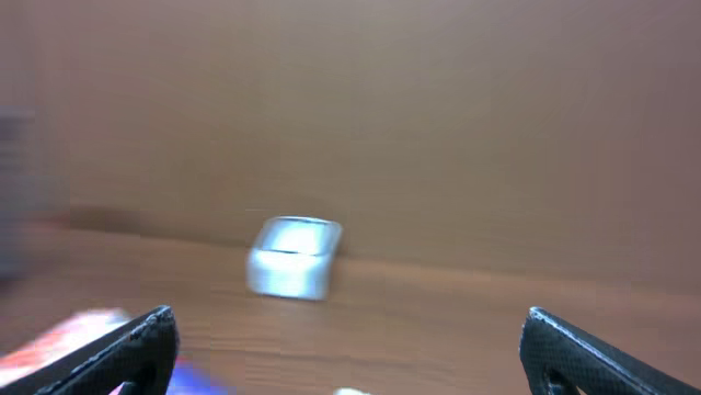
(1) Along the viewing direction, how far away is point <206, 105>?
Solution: Around 0.695 metres.
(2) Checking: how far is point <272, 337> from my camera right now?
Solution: Around 0.450 metres.
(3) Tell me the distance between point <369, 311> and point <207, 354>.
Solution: Around 0.217 metres.
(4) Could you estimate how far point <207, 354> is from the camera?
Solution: Around 0.419 metres.
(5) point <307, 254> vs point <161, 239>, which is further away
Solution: Point <161, 239>.
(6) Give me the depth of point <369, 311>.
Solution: Around 0.504 metres.
